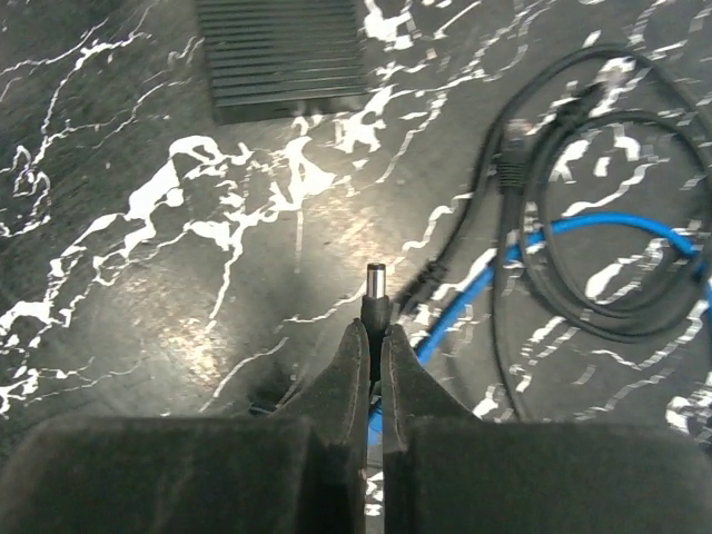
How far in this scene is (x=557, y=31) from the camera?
0.253 metres

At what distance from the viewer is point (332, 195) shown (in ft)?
0.783

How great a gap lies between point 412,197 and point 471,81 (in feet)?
0.222

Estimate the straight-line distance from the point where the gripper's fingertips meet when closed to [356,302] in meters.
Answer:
0.095

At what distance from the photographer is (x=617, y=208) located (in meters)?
0.267

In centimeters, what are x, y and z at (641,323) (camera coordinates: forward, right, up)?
(27.4, 16.8, -3.3)

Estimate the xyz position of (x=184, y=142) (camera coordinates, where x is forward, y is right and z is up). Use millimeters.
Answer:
(225, -78, 57)

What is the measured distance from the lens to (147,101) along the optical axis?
0.222 m

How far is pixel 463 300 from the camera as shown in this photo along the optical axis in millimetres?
249

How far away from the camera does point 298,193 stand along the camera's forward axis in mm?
236

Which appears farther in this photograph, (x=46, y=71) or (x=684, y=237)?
(x=684, y=237)

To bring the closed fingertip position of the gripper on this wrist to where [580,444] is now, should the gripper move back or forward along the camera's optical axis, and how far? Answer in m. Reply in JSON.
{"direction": "back", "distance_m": 0.117}

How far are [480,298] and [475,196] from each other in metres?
0.054

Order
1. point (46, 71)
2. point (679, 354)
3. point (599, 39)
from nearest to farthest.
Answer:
point (46, 71)
point (599, 39)
point (679, 354)

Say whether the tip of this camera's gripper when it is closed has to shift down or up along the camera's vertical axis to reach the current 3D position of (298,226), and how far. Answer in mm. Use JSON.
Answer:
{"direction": "up", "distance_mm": 39}

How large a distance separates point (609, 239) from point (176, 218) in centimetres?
23.1

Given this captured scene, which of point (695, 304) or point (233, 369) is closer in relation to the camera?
point (233, 369)

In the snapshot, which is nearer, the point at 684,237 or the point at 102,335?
the point at 102,335

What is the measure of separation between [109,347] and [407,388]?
0.183m

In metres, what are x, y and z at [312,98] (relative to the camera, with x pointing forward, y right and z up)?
(0.208, -0.019, 0.072)

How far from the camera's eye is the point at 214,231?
0.756 ft

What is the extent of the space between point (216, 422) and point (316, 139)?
0.699 feet

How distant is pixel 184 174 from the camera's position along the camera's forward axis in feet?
0.743

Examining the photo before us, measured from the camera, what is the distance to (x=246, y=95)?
203mm

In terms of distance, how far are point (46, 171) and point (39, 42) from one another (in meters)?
0.054

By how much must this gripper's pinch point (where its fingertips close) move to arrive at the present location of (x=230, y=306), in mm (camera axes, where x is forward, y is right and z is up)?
(85, -60, 0)

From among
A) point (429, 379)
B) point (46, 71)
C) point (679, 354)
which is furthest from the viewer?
point (679, 354)
